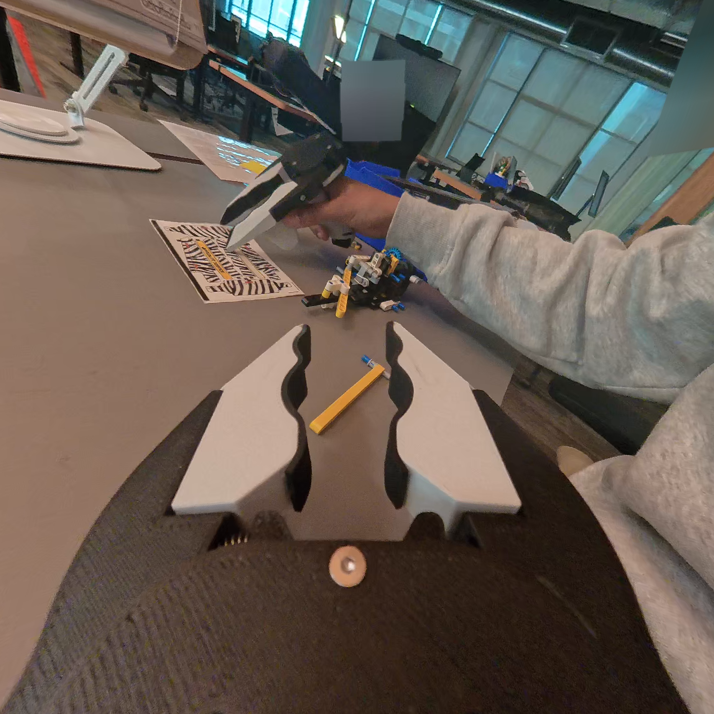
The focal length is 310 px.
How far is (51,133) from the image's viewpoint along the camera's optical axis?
0.351 metres

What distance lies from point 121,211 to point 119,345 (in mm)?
201

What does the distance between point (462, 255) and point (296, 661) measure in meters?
0.368

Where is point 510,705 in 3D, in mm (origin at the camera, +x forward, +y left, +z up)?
(38, -19, -42)

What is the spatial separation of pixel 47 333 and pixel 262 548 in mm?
221

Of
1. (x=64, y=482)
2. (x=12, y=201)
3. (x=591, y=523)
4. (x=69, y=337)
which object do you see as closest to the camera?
(x=591, y=523)

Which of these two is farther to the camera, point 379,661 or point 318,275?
point 318,275

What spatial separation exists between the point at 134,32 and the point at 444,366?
47.4 cm

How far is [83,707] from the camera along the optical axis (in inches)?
1.46

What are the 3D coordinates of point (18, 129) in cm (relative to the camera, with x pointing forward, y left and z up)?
(33.0, 36.9, 24.8)

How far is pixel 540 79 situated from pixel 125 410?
7.266m

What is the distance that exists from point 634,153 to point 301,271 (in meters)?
6.742

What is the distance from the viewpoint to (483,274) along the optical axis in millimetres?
341

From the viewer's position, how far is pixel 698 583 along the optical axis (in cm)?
15.3

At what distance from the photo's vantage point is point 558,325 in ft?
1.082

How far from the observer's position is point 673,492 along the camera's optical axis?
18.2cm

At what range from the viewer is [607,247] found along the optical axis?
30.8 centimetres

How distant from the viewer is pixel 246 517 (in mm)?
63

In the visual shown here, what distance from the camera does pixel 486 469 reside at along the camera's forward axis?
0.071 m

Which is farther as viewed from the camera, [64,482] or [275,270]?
[275,270]

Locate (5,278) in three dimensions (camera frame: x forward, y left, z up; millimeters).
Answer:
(200, 231, 52)

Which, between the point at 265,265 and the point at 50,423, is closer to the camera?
the point at 50,423

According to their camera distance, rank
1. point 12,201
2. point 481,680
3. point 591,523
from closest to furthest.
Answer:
1. point 481,680
2. point 591,523
3. point 12,201
